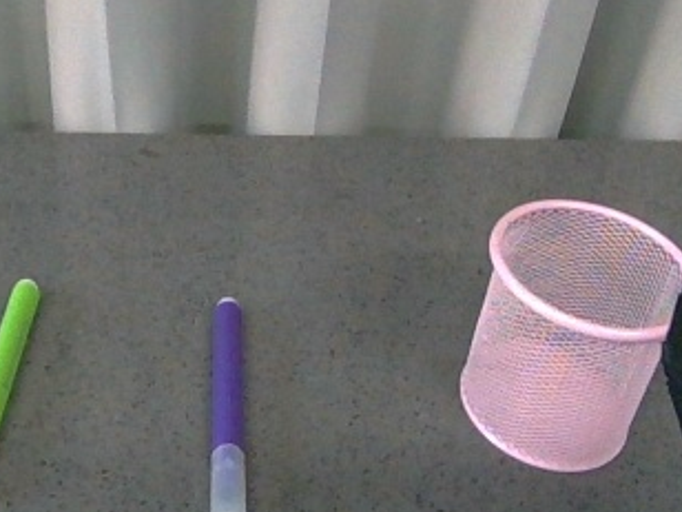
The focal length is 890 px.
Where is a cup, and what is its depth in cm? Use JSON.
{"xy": [587, 280], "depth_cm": 44.0}
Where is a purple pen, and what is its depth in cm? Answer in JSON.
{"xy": [229, 420], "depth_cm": 42.1}
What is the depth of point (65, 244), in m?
0.55
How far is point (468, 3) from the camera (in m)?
0.65
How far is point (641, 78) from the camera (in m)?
0.69
